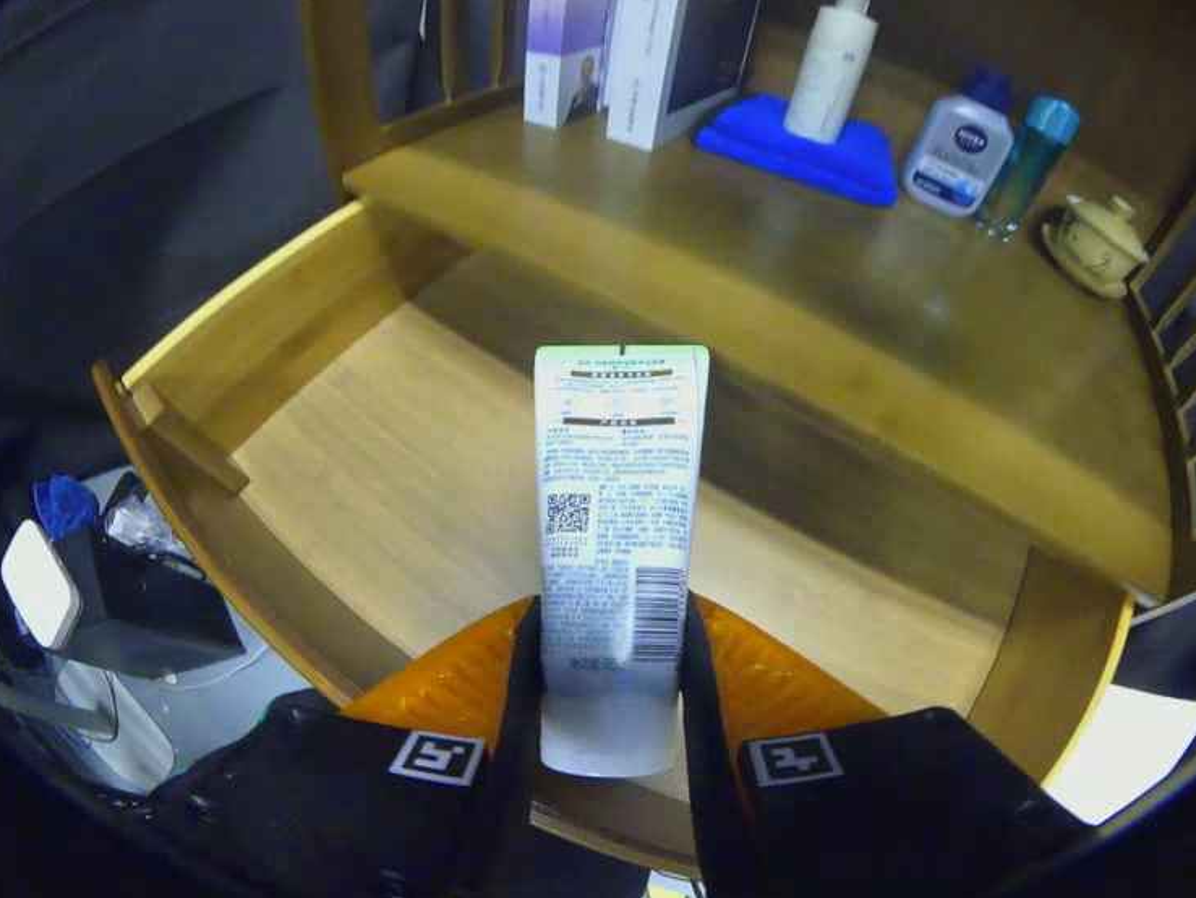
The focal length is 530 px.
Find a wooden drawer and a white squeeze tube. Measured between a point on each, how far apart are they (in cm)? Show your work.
Wooden drawer: pixel (354, 438), depth ≈ 29.6 cm
White squeeze tube: pixel (618, 519), depth ≈ 11.8 cm
Difference across the image ≈ 16.5 cm
Depth difference = 29.6 - 11.8 = 17.8 cm
Distance = √(difference across the image² + depth difference²) = √(16.5² + 17.8²) = 24.3 cm
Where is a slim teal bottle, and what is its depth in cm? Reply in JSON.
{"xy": [1029, 162], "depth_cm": 24.4}
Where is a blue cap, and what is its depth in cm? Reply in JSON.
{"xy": [989, 88], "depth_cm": 21.9}
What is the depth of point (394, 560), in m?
0.25
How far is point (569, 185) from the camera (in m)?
0.27
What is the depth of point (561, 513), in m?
0.12
